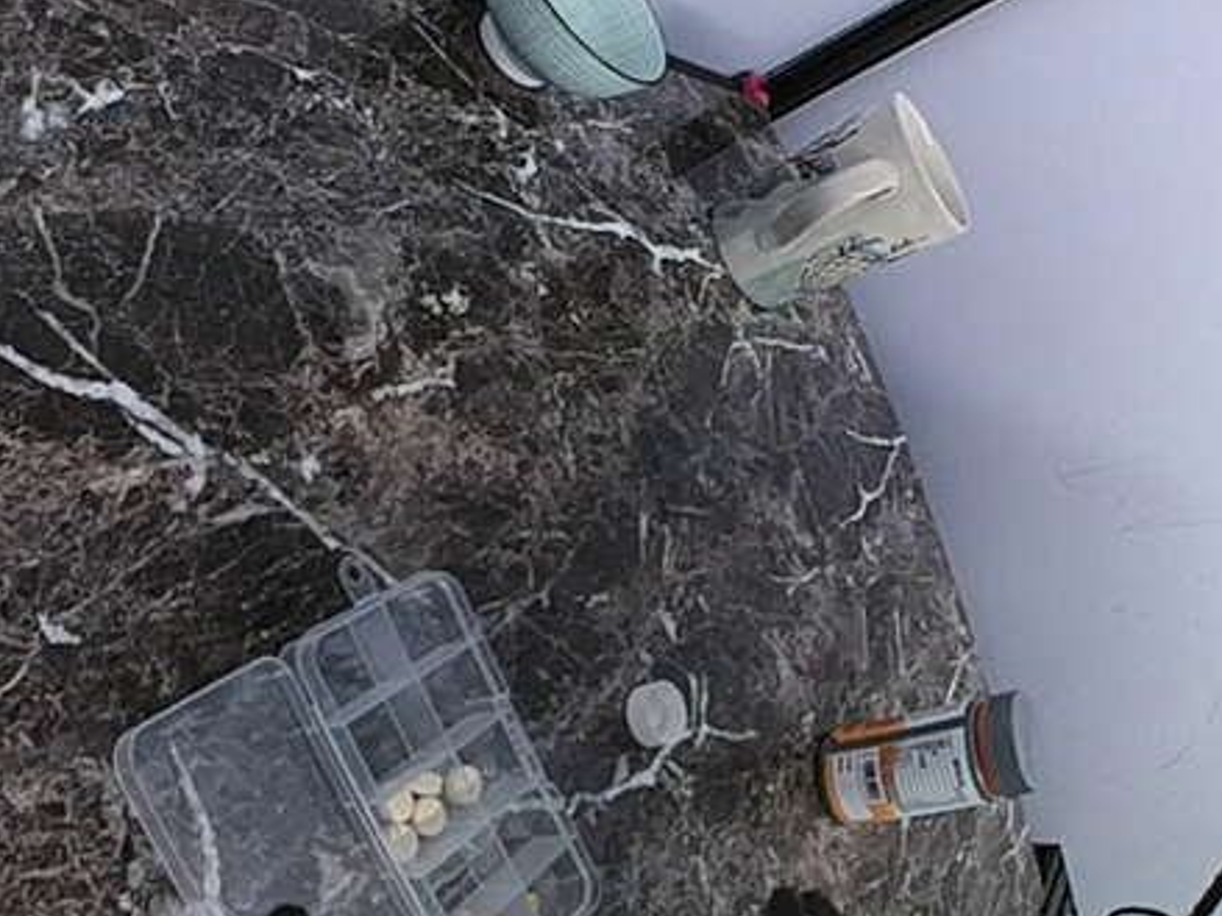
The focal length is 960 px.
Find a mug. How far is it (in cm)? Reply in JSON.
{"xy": [872, 196], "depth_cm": 46.6}
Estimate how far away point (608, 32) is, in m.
0.474
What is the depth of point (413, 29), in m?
0.419
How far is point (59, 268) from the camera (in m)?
0.252
